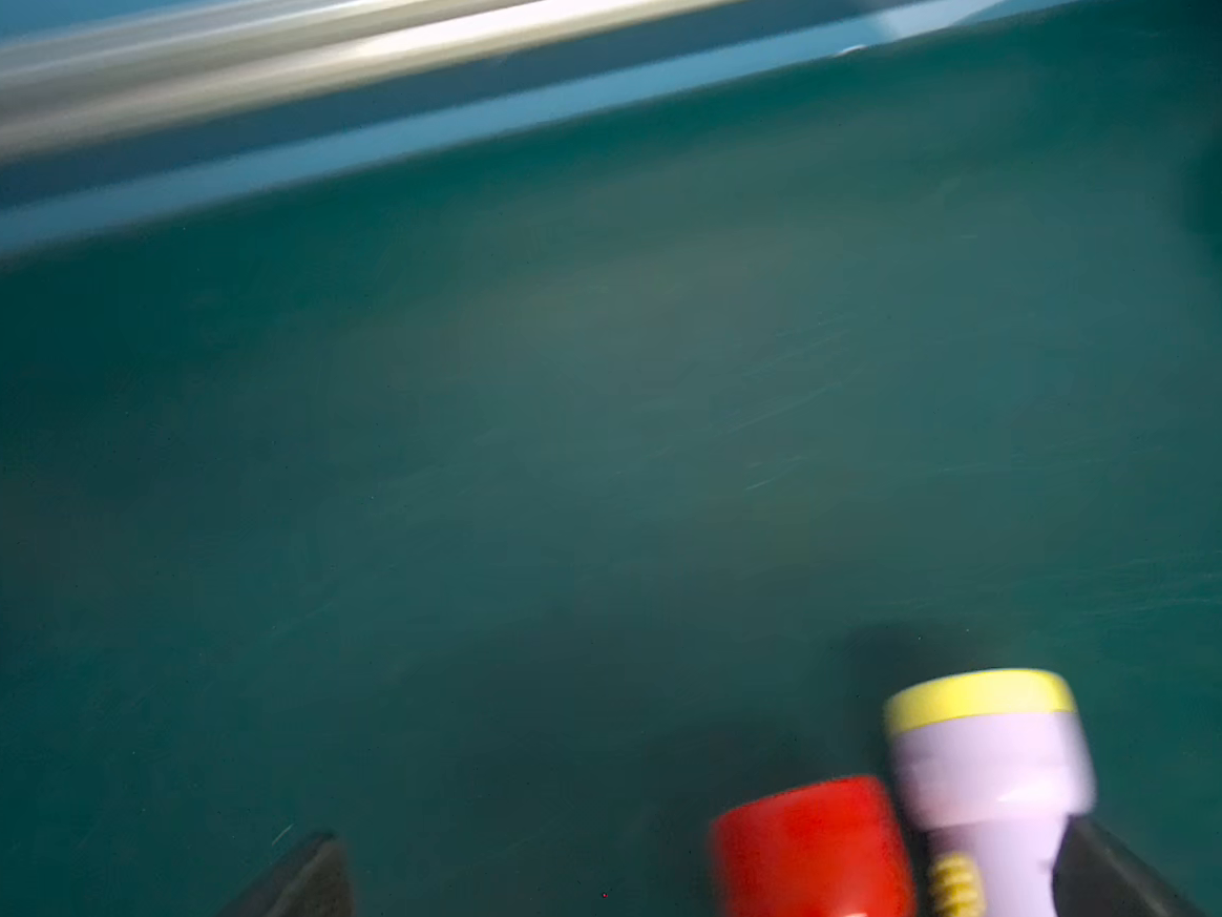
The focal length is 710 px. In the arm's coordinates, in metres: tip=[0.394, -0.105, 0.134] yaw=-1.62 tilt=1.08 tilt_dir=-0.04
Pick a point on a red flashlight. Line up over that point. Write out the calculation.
Red flashlight: pixel (809, 848)
Where the gripper would land: (713, 880)
Gap right in the image ≈ 0.023 m
Gap up in the image ≈ 0.004 m
Image right, in the arm's axes = (cos(yaw), sin(yaw)) = (cos(-1.62), sin(-1.62)) = (-0.049, -0.999)
Image up, in the arm's axes = (-sin(yaw), cos(yaw)) = (0.999, -0.049)
Move = gap right · image right + gap up · image up = 0.023 · (-0.049, -0.999) + 0.004 · (0.999, -0.049) = (0.003, -0.023) m
New position = tip + move = (0.394, -0.105) + (0.003, -0.023) = (0.397, -0.128) m
Distance to move = √(0.003² + (-0.023)²) = 0.023 m
Lined up already (within 0.02 m)? 0.023 ≥ 0.02, so no
